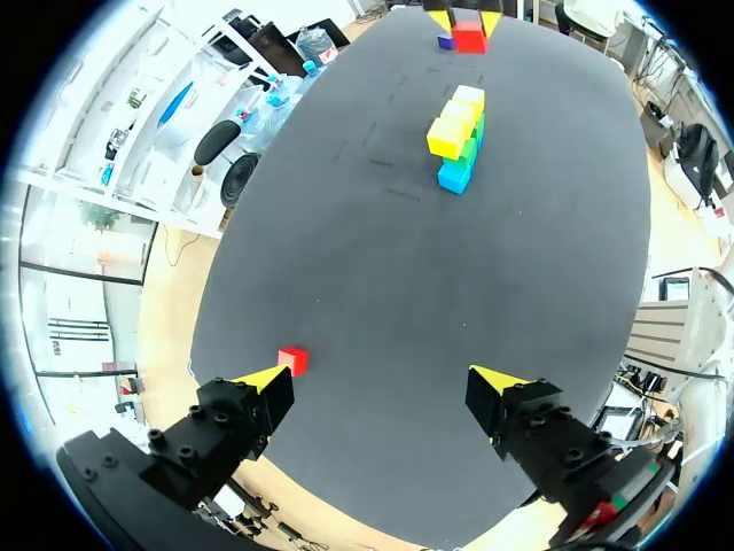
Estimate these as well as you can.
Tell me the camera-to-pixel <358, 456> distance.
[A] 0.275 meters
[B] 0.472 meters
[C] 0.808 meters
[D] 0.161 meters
[A]

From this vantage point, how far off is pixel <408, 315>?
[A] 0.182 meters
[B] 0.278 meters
[B]

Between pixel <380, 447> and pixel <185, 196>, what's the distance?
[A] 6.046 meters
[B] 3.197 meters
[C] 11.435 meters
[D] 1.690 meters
[D]

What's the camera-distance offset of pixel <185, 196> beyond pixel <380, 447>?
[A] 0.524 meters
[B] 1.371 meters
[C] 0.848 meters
[C]

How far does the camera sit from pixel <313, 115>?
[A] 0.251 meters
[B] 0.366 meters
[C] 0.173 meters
[B]

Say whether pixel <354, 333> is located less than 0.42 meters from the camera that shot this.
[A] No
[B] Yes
[B]

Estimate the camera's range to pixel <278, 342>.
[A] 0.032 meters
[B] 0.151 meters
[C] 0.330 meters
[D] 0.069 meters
[C]

